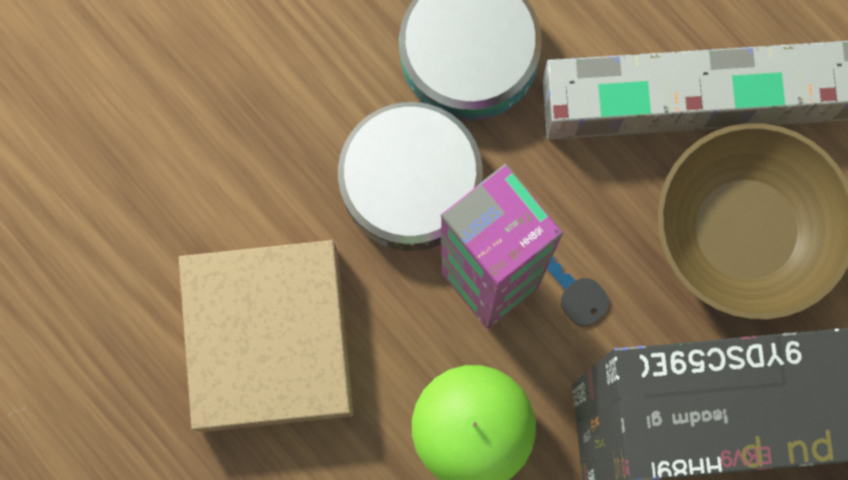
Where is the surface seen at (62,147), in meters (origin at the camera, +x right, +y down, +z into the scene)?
(-0.222, -0.057, 0.881)

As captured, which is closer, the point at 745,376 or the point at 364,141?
the point at 745,376

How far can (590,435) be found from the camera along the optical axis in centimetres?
77.1

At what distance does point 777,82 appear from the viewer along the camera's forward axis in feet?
2.736

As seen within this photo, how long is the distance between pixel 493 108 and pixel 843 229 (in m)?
0.216

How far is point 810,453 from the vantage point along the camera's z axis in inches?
24.72

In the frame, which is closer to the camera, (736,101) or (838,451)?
(838,451)

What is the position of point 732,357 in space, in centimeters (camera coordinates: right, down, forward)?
(13.6, 5.2, 63.6)

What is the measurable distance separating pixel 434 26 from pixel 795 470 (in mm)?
336

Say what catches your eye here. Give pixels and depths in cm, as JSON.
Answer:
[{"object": "box", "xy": [497, 245], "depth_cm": 67.2}, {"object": "key", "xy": [580, 296], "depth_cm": 85.7}]

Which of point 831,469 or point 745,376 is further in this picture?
point 831,469

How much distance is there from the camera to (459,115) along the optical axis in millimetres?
865

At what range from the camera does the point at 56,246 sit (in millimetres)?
871

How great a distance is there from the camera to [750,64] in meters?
0.836

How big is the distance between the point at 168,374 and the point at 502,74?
0.267m

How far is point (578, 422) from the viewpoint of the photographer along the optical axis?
0.832 meters

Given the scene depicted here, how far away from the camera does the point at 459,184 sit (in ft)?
2.747

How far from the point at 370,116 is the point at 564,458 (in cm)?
23.1
